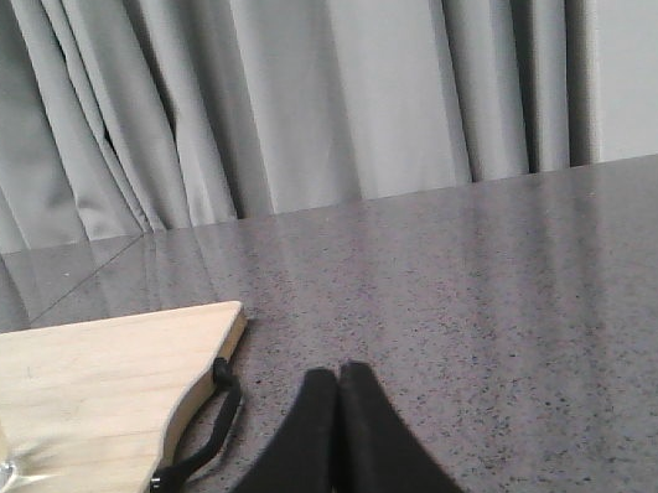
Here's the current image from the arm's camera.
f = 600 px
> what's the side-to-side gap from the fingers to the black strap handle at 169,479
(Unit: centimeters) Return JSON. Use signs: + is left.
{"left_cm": 7.5}
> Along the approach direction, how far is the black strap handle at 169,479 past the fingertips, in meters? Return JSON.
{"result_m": 0.117}
